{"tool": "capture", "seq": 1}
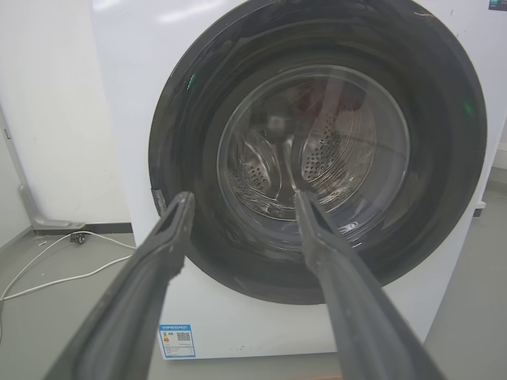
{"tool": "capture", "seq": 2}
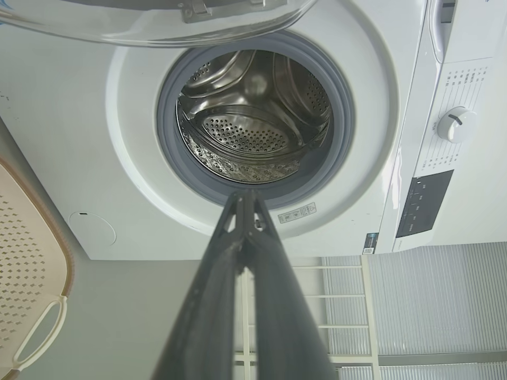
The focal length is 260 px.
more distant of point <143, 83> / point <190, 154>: point <190, 154>
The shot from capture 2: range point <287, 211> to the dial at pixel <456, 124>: 0.33 metres
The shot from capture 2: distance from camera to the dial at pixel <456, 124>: 0.40 metres
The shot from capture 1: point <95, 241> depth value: 1.09 metres
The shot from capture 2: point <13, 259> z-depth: 0.44 metres
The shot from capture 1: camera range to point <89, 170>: 1.01 metres
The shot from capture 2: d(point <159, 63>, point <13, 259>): 0.42 metres
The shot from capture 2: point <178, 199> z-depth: 0.55 metres
